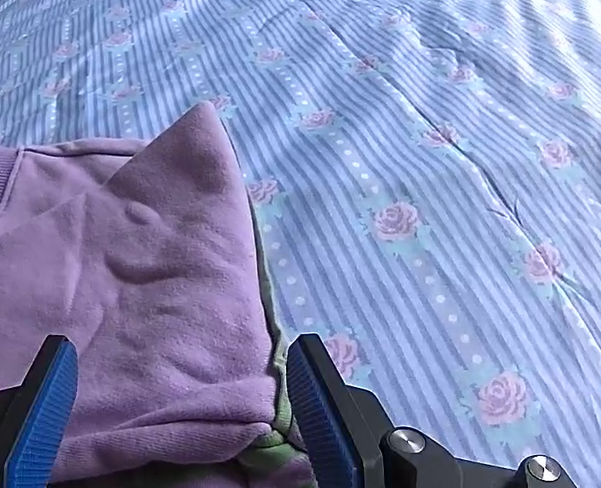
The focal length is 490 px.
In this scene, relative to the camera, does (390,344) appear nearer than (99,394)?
No

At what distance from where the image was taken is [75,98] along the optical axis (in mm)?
301

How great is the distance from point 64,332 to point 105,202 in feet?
0.233

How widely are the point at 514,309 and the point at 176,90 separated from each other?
0.777 feet

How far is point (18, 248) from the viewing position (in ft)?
0.682

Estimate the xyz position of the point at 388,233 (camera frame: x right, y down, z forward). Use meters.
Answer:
(0.038, -0.004, 0.211)

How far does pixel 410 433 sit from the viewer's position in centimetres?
8.5

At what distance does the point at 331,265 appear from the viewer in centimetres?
20.2

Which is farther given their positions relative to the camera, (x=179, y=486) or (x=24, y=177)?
(x=24, y=177)

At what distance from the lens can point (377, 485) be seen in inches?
2.97

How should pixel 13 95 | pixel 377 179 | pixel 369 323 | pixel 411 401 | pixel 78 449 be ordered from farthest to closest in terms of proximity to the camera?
pixel 13 95
pixel 377 179
pixel 369 323
pixel 411 401
pixel 78 449

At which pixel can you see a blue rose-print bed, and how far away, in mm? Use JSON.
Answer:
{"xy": [495, 78], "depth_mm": 285}

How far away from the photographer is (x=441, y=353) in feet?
0.577

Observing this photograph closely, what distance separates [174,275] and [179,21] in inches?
11.35

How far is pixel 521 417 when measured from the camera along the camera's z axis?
0.517ft

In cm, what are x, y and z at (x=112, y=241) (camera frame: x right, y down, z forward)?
(-8.0, -0.1, 20.2)

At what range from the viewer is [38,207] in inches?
9.07

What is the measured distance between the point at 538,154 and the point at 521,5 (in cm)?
20.2
